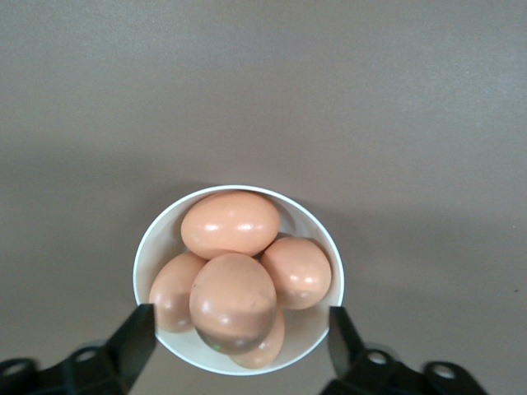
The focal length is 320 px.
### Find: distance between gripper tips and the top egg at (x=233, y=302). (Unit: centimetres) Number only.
1.3

